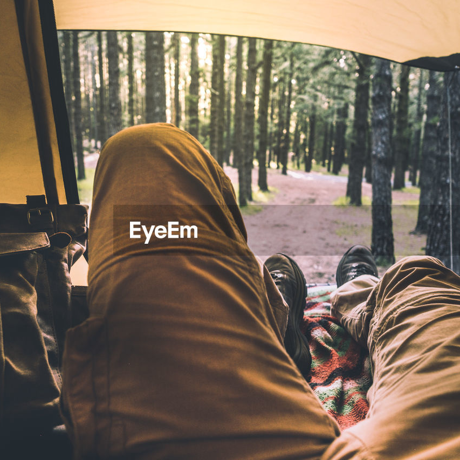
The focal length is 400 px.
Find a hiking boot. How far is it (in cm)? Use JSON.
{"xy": [296, 307], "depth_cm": 97.0}
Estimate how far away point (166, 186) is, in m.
0.551
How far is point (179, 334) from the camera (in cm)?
47.9
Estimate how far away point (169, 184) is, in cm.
55.3
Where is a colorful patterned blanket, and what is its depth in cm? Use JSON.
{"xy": [335, 361], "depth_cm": 88.8}
